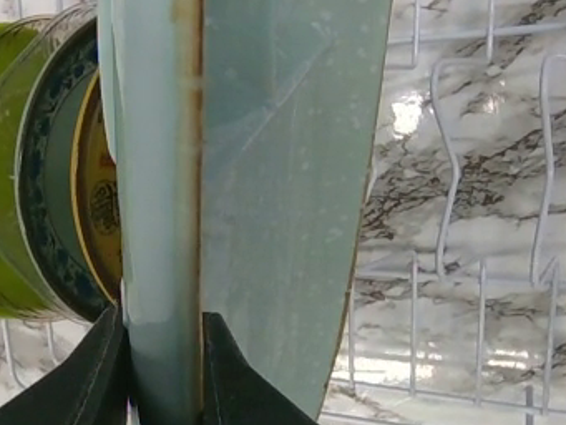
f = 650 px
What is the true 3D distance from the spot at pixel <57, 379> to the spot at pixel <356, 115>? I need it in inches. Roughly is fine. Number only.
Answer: 5
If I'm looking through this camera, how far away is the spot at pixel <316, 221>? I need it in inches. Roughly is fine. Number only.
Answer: 8
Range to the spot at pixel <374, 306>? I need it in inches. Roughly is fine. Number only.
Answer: 14
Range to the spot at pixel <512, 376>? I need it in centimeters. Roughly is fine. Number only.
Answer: 34
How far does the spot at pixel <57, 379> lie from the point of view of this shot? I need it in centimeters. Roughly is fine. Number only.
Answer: 9
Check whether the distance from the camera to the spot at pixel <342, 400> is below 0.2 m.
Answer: no
